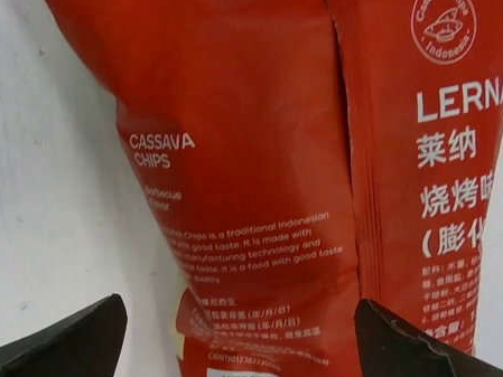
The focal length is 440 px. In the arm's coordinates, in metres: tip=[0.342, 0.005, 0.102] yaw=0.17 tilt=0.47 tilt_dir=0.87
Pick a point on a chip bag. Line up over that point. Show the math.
Chip bag: pixel (279, 203)
Where the gripper would land: (226, 279)
Gap right in the picture ≈ 0.019 m
Gap up in the picture ≈ 0.029 m
Picture right, in the arm's axes = (cos(yaw), sin(yaw)) = (cos(0.17), sin(0.17)) = (0.986, 0.169)
Picture up, in the arm's axes = (-sin(yaw), cos(yaw)) = (-0.169, 0.986)
Move = gap right × picture right + gap up × picture up = 0.019 × (0.986, 0.169) + 0.029 × (-0.169, 0.986) = (0.014, 0.032) m
Target = tip + move = (0.342, 0.005) + (0.014, 0.032) = (0.356, 0.037) m
Length of the move = √(0.014² + 0.032²) = 0.035 m
Lined up before the move (within 0.02 m)? 0.035 ≥ 0.02, so no
